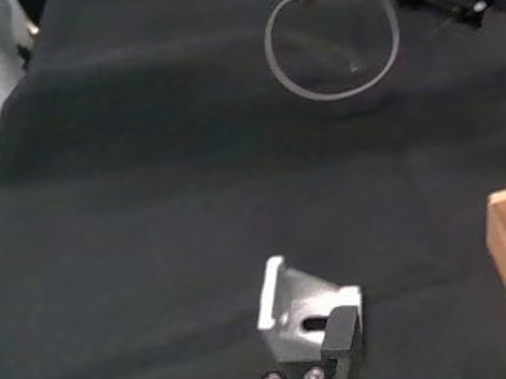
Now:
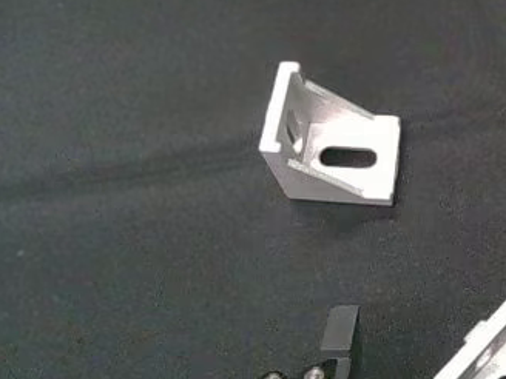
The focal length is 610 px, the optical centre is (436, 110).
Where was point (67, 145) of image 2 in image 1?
[96, 341]
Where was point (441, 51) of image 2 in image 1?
[386, 230]
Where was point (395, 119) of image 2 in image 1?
[356, 288]
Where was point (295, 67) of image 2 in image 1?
[280, 259]
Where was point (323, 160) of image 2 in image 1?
[303, 328]
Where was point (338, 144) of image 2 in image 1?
[314, 313]
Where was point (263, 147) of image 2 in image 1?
[261, 325]
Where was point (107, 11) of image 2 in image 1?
[120, 226]
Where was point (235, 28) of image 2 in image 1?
[224, 229]
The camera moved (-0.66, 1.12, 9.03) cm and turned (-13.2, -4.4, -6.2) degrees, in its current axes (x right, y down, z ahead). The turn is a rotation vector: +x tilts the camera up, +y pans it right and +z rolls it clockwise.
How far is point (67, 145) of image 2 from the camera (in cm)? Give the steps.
Match in image 1: (96, 341)
Lens distortion: small
Without the rotation = (96, 341) rotated by (13.2, 4.4, 6.2) degrees = (156, 154)
Disparity in x = 156 - 67 = 89 px
Pixels from centre = 156 - 436 = -280 px
Depth = (focal length × move right - pixels from centre × move ahead) / disparity = (610 × (-0.66) - (-280) × 9.03) / 89 = (-402.6 - (-2528.4)) / 89 = 2125.8 / 89 = 23.9 cm
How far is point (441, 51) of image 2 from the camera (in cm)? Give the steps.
Match in image 1: (386, 230)
Lens distortion: small
Without the rotation = (386, 230) rotated by (13.2, 4.4, 6.2) degrees = (429, 85)
Disparity in y = 85 - 51 = 34 px
Pixels from centre = 85 - 110 = -25 px
Depth = (focal length × move down - pixels from centre × move ahead) / disparity = (610 × 1.12 - (-25) × 9.03) / 34 = (683.2 - (-225.75)) / 34 = 908.95 / 34 = 26.7 cm
